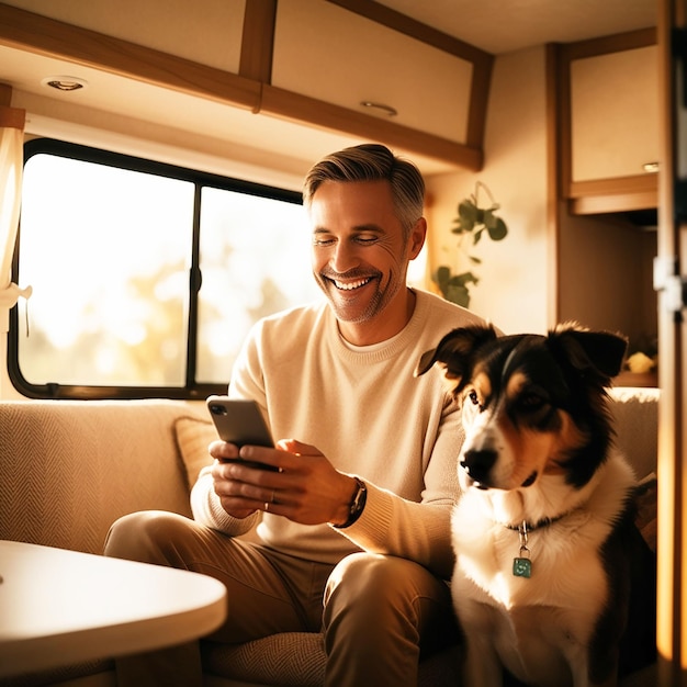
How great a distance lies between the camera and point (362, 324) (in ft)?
6.89

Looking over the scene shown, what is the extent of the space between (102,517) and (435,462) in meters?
0.93

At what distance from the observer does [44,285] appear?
3.26m

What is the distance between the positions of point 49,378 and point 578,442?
7.13ft

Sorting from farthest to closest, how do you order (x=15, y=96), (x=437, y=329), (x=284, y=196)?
(x=284, y=196) → (x=15, y=96) → (x=437, y=329)

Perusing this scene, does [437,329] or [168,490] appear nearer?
[437,329]

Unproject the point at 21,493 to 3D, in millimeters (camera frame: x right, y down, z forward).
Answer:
(-763, 355, 2178)

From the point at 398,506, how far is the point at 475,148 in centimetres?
284

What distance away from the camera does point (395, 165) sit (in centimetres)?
214

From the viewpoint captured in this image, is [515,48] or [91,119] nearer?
[91,119]

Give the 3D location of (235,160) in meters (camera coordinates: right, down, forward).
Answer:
(-0.44, -0.74, 3.73)

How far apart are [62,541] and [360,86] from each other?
2.19 m

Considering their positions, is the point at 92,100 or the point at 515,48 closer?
the point at 92,100

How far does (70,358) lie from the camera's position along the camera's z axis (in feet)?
10.9

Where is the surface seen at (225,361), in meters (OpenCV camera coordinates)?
(-0.49, 0.08, 3.82)

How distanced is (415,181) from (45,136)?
1597 mm

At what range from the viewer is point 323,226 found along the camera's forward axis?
213 cm

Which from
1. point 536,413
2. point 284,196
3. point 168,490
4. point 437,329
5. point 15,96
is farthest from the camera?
point 284,196

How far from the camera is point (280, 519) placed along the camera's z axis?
2.02 m

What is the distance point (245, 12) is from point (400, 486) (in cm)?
197

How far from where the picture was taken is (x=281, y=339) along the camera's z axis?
86.0 inches

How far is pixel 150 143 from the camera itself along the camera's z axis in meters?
3.40

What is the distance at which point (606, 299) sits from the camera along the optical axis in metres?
4.32
